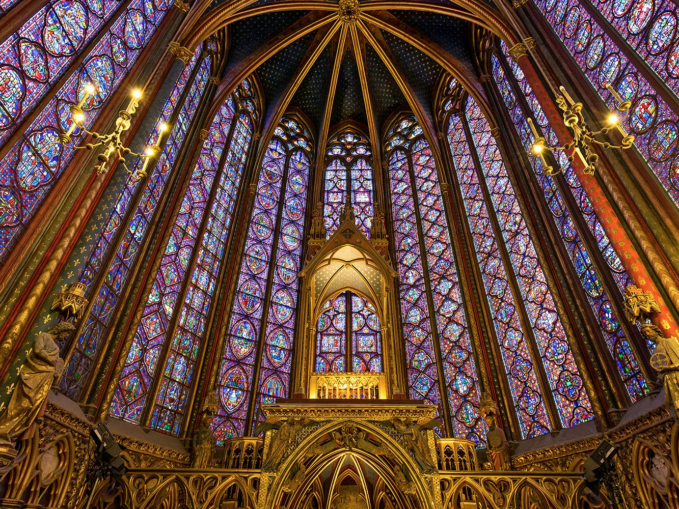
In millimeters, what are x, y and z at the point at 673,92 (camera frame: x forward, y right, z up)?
(7223, 5263, 2547)

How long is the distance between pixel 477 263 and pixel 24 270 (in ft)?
34.2

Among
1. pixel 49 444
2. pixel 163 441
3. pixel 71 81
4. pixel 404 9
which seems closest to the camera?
pixel 49 444

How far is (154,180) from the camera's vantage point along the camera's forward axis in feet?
36.3

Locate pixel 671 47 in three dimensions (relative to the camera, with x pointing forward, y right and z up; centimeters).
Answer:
(736, 533, 333)

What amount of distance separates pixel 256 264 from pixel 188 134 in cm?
421

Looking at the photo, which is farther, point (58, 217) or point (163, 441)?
point (163, 441)

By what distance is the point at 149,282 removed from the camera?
33.3ft

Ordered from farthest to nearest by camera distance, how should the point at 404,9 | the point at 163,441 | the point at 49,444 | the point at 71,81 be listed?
the point at 404,9 → the point at 163,441 → the point at 71,81 → the point at 49,444

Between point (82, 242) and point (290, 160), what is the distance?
34.9ft

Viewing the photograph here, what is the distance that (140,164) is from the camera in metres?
9.92

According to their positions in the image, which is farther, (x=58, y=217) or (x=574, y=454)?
(x=574, y=454)

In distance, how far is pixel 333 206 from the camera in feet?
53.9

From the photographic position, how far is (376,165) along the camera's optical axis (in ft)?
54.8

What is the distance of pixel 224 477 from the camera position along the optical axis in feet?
23.9

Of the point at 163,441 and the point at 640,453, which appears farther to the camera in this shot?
the point at 163,441

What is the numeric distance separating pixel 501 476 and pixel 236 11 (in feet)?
43.0

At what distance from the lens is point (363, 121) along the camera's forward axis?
61.2 feet

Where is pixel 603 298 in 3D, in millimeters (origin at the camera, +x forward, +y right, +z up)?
(8648, 4978, -829)

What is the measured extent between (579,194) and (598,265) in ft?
5.51

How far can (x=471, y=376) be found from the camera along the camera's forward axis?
11796 mm

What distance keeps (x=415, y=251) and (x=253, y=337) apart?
5.78 metres

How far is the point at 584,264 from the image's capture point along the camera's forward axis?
30.3 feet
